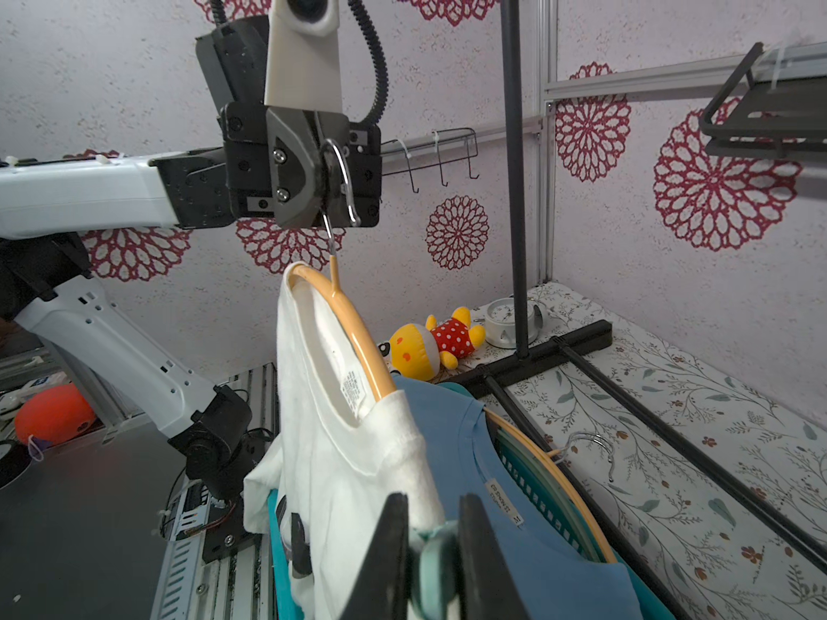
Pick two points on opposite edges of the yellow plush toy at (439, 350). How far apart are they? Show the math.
Actual size ≈ 10.9 cm
Edges: (427, 318), (446, 368)
Apparent size = √((446 - 427)² + (368 - 318)²) = 53 px
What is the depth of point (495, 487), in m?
0.35
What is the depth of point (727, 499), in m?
0.42
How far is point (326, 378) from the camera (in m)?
0.20
